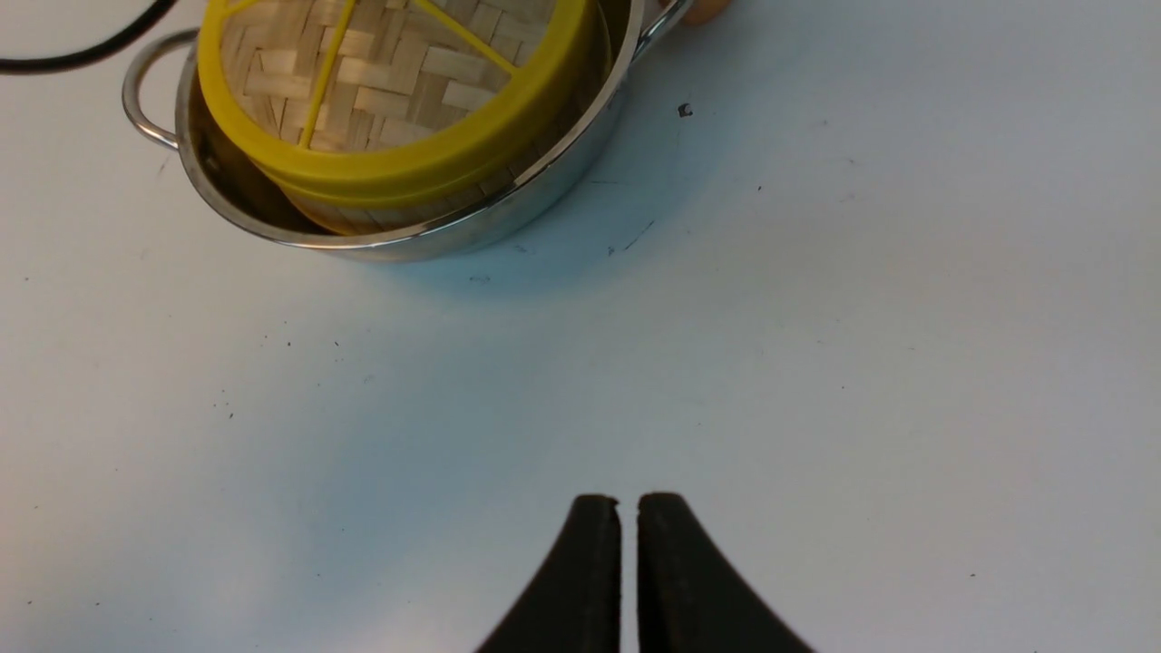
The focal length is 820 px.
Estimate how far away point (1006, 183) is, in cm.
40.3
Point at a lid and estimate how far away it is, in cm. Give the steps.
Pixel: (381, 98)
Opposite edges: (207, 103), (561, 103)
Size in the image = 561 − 207 = 354 px
Physical size ≈ 17.1 cm
Distance from the camera = focal length × physical size / size in the image = 820 × 17.1 / 354 = 39.6 cm
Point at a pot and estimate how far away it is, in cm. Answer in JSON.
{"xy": [236, 189], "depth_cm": 41.6}
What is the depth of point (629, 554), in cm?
37.3
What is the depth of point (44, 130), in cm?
57.6
